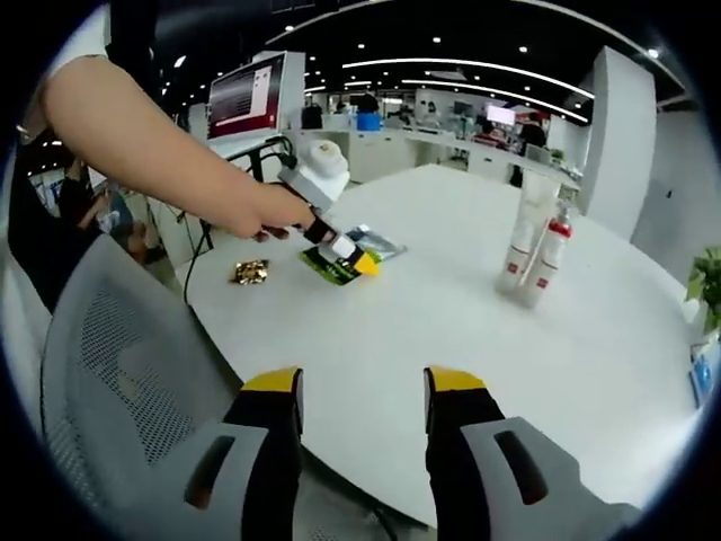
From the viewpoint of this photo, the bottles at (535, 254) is 0.267 m away.
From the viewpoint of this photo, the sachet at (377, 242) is 0.441 m away.
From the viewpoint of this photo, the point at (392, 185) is 0.744 m away.
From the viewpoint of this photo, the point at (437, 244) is 0.445 m away.
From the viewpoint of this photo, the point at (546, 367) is 0.214 m away.
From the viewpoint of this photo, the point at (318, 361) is 0.240 m away.
